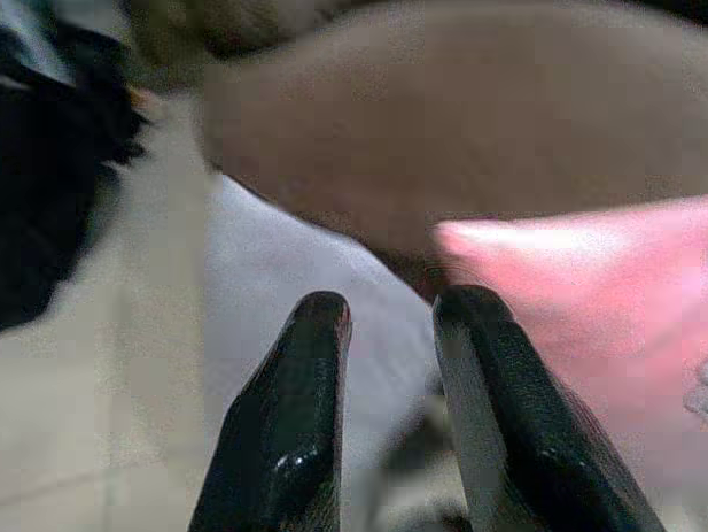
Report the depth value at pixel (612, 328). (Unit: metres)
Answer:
Around 0.328 m
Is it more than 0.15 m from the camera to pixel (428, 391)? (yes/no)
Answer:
Yes
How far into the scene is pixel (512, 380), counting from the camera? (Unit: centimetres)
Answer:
Around 6.5 cm
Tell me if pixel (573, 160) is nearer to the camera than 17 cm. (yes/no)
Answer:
No
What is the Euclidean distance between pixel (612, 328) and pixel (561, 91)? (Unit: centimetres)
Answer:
Around 23.8 cm
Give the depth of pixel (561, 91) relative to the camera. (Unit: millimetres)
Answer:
Around 440 mm
